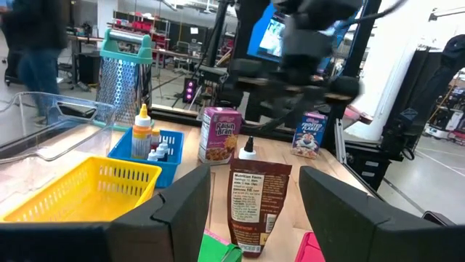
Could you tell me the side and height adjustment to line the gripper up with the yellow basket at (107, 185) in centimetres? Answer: Left by 20.6 cm, down by 14.3 cm
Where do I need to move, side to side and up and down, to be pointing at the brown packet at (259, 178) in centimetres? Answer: Right by 1.9 cm, down by 9.6 cm
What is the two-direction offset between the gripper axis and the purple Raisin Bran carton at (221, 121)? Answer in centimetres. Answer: Left by 4.0 cm, down by 10.0 cm
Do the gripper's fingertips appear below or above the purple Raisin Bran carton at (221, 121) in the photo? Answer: Below
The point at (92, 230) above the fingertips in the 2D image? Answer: No
